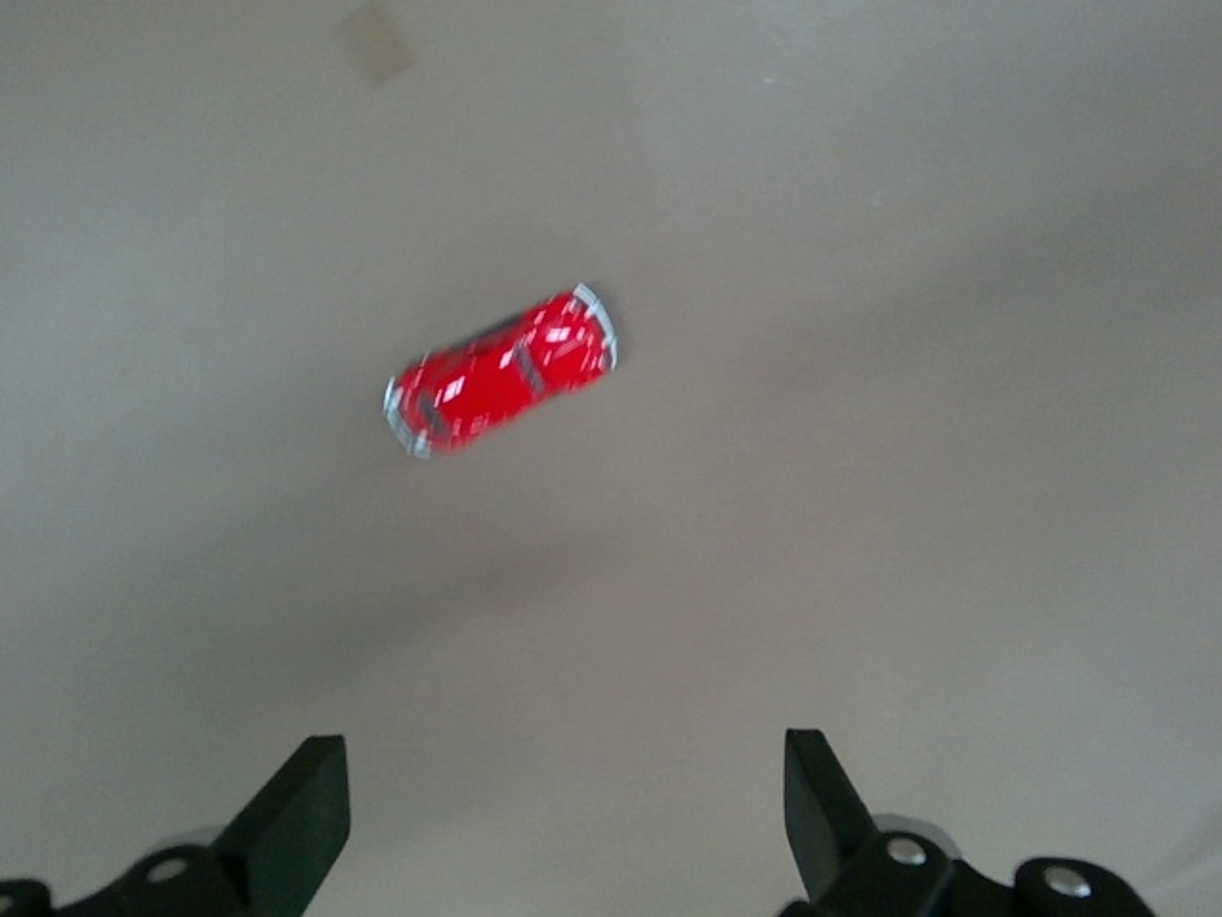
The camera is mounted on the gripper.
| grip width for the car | 1.7 inches. |
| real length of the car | 4.9 inches. |
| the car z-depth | 14.0 inches. |
